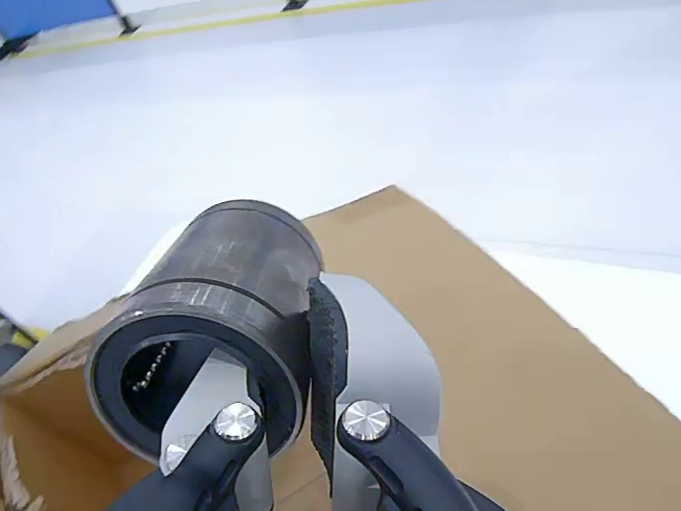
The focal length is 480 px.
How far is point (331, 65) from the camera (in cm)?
226.8
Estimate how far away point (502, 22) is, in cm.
214.2
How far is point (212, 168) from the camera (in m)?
1.98
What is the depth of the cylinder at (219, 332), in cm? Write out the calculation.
Real size ≈ 4.4 cm
Endpoints: (111, 321), (308, 342)
Apparent size = √((308 - 111)² + (342 - 321)²) = 198 px
Distance from the camera = focal length × real size / apparent size = 480 × 4.4 / 198 = 10.7 cm
